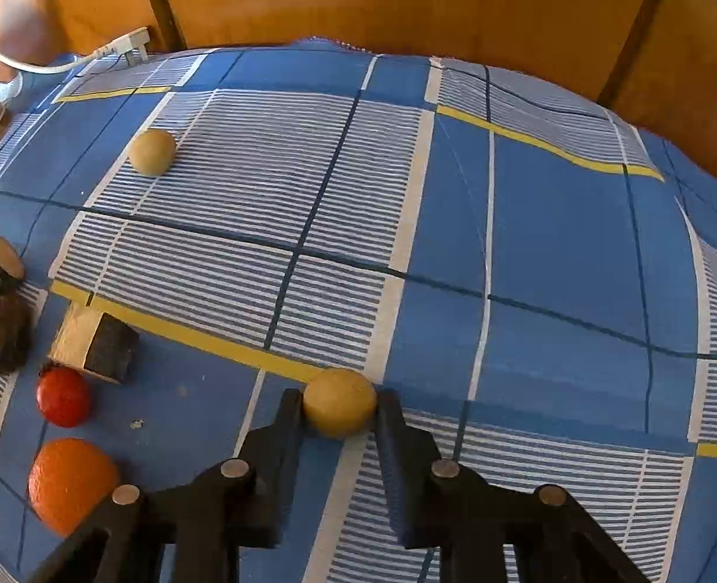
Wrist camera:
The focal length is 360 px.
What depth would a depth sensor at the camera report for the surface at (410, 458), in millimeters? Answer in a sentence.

The surface at (410, 458) sits about 81 mm away.

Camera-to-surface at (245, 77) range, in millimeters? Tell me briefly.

199 mm or so.

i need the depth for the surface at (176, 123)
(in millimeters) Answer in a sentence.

I'd say 184 mm.

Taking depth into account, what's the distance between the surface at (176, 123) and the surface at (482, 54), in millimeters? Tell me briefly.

Roughly 223 mm in a straight line.

